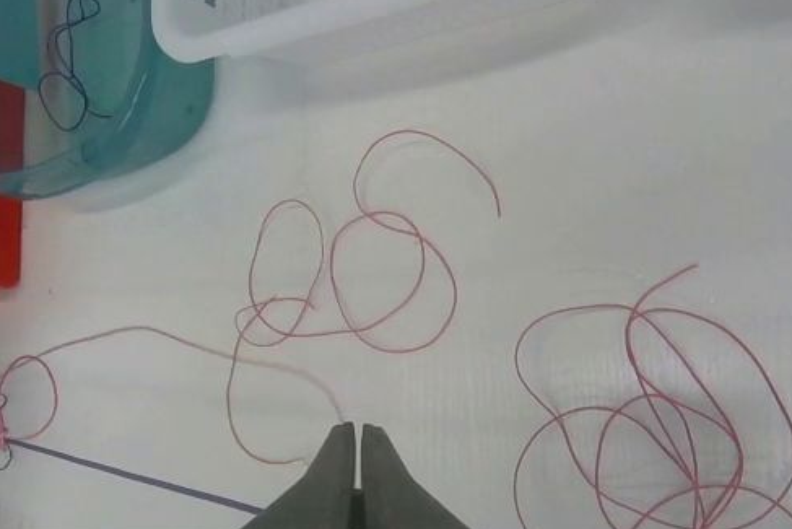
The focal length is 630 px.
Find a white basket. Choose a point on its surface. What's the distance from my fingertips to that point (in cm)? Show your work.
Where the fingertips would meet: at (365, 427), depth ≈ 14.9 cm
White basket: at (308, 13), depth ≈ 32.5 cm
Forward = object depth − fingertip depth = 32.5 − 14.9 = 17.6 cm
Right of the fingertips ≈ -3.2 cm
Down from the fingertips ≈ -19.1 cm
Total distance = √(forward² + right² + down²) = √(17.6² + (-3.2)² + (-19.1)²) = 26.2 cm
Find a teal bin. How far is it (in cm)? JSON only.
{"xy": [73, 98], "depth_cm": 58.9}
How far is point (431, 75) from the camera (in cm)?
40.9
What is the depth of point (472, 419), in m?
0.374
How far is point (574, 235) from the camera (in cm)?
35.5
